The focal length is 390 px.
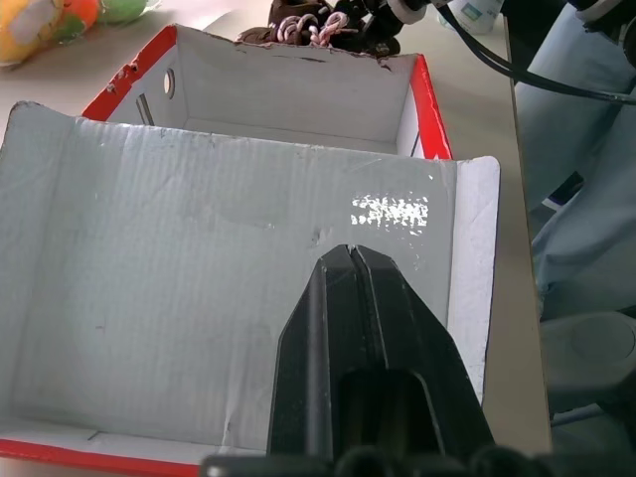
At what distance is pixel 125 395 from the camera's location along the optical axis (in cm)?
13.3

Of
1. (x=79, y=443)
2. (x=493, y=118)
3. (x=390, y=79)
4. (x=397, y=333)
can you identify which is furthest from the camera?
(x=493, y=118)

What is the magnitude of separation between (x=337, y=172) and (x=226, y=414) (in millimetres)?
94

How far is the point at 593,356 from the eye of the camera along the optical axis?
0.351 metres

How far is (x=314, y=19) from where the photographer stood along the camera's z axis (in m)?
0.306

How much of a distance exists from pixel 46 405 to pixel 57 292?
0.127ft

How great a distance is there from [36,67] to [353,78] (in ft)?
0.932

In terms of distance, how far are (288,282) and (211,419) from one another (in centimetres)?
5.2

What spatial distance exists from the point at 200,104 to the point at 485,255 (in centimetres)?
26.2

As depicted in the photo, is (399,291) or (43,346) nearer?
(399,291)

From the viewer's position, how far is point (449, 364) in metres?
0.060

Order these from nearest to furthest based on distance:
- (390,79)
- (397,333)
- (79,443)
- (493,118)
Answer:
(397,333)
(79,443)
(390,79)
(493,118)

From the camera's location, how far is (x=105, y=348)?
0.447 ft

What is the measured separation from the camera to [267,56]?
285 millimetres

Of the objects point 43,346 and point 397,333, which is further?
point 43,346

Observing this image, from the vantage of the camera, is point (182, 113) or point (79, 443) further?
point (182, 113)

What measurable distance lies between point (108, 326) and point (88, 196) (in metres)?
0.050

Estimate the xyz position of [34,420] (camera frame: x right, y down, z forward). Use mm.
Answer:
(-97, 62, 132)

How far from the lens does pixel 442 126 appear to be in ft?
0.635

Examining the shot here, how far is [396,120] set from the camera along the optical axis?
316 millimetres

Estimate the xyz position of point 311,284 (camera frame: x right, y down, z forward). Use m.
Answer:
(-0.001, 0.009, 0.077)

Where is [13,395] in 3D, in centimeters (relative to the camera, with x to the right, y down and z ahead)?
(-10.5, 5.4, 13.3)

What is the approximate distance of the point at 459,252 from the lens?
14.4cm
